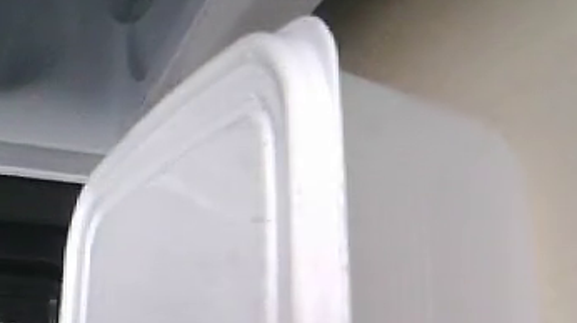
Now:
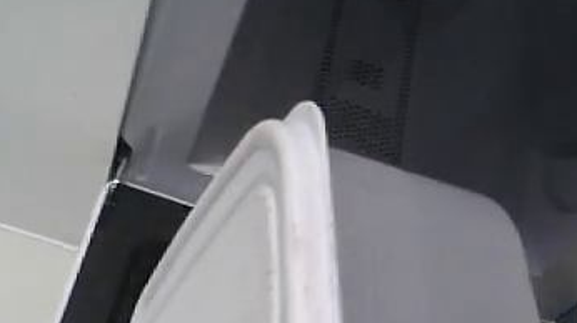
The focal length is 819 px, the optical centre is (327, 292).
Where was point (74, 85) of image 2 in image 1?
out of view
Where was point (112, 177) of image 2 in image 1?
out of view
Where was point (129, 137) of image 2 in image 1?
out of view
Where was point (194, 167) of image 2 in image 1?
out of view
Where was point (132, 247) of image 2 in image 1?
out of view
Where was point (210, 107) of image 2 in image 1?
out of view
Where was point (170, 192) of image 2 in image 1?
out of view
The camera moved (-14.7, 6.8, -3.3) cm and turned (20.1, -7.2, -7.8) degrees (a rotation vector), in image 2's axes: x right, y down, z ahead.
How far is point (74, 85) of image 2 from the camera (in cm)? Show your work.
In image 1: out of view, so can't triangulate
Estimated depth ≈ 78.7 cm
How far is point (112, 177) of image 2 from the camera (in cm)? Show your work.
In image 1: out of view, so can't triangulate
Estimated depth ≈ 36.8 cm
